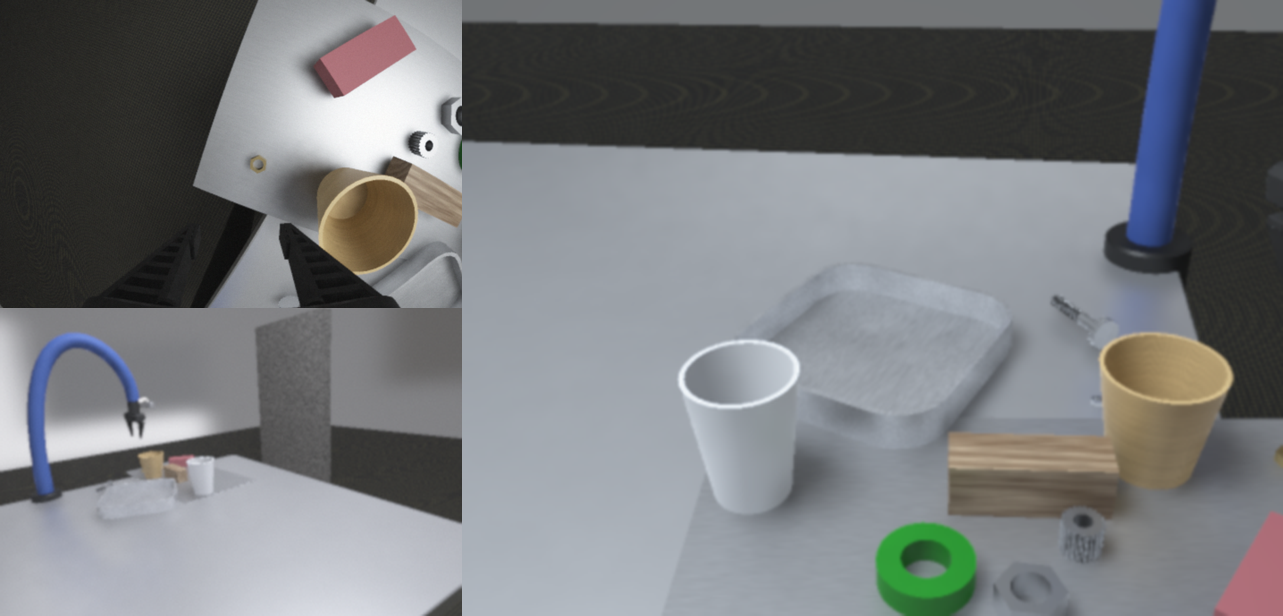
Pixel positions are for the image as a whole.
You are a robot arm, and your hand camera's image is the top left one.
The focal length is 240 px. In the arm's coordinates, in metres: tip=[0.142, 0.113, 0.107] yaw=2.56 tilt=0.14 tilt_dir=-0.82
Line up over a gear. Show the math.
Gear: at (419, 141)
Spot straight below the gripper: (257, 170)
Offset right in the image ≈ 0.173 m
Offset up in the image ≈ 0.039 m
Image right, in the arm's axes = (cos(yaw), sin(yaw)) = (cos(2.56), sin(2.56)) = (-0.836, 0.549)
Image up, in the arm's axes = (-sin(yaw), cos(yaw)) = (-0.549, -0.836)
Move = offset right · image right + offset up · image up = 0.173 · (-0.836, 0.549) + 0.039 · (-0.549, -0.836) = (-0.166, 0.062) m
Goal = tip + move = (0.142, 0.113) + (-0.166, 0.062) = (-0.024, 0.175) m
Distance to move = √((-0.166)² + 0.062²) = 0.177 m
Lined up already (within 0.02 m)? 0.177 ≥ 0.02, so no
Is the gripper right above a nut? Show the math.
Nut: at (256, 169)
Spot straight below the gripper: (257, 170)
Offset right in the image ≈ -0.001 m
Offset up in the image ≈ 0.002 m
Image right, in the arm's axes = (cos(yaw), sin(yaw)) = (cos(2.56), sin(2.56)) = (-0.836, 0.549)
Image up, in the arm's axes = (-sin(yaw), cos(yaw)) = (-0.549, -0.836)
Move = offset right · image right + offset up · image up = -0.001 · (-0.836, 0.549) + 0.002 · (-0.549, -0.836) = (0.000, -0.002) m
Goal = tip + move = (0.142, 0.113) + (0.000, -0.002) = (0.142, 0.111) m
Distance to move = √(0.000² + (-0.002)²) = 0.002 m
Lined up (within 0.02 m)? 0.002 < 0.02, so yes
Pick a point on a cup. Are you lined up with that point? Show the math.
Cup: at (364, 218)
Spot straight below the gripper: (257, 170)
Offset right in the image ≈ 0.118 m
Offset up in the image ≈ -0.047 m
Image right, in the arm's axes = (cos(yaw), sin(yaw)) = (cos(2.56), sin(2.56)) = (-0.836, 0.549)
Image up, in the arm's axes = (-sin(yaw), cos(yaw)) = (-0.549, -0.836)
Move = offset right · image right + offset up · image up = 0.118 · (-0.836, 0.549) + (-0.047) · (-0.549, -0.836) = (-0.073, 0.104) m
Goal = tip + move = (0.142, 0.113) + (-0.073, 0.104) = (0.069, 0.217) m
Distance to move = √((-0.073)² + 0.104²) = 0.127 m
Lined up (within 0.02 m)? 0.127 ≥ 0.02, so no
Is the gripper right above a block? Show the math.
Block: at (364, 57)
Spot straight below the gripper: (257, 170)
Offset right in the image ≈ 0.098 m
Offset up in the image ≈ 0.113 m
Image right, in the arm's axes = (cos(yaw), sin(yaw)) = (cos(2.56), sin(2.56)) = (-0.836, 0.549)
Image up, in the arm's axes = (-sin(yaw), cos(yaw)) = (-0.549, -0.836)
Move = offset right · image right + offset up · image up = 0.098 · (-0.836, 0.549) + 0.113 · (-0.549, -0.836) = (-0.144, -0.041) m
Goal = tip + move = (0.142, 0.113) + (-0.144, -0.041) = (-0.002, 0.072) m
Distance to move = √((-0.144)² + (-0.041)²) = 0.150 m
Lined up (within 0.02 m)? 0.150 ≥ 0.02, so no
